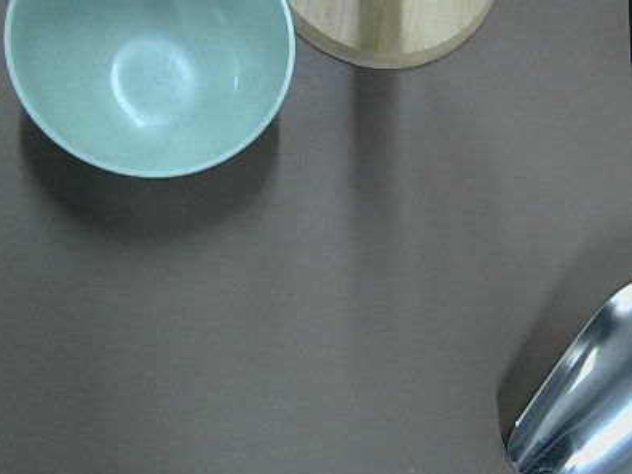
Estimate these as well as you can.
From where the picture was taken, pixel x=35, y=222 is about 392 millimetres away.
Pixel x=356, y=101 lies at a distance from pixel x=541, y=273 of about 147 millimetres.
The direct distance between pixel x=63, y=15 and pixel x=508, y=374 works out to 305 millimetres.
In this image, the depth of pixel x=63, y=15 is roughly 374 millimetres.
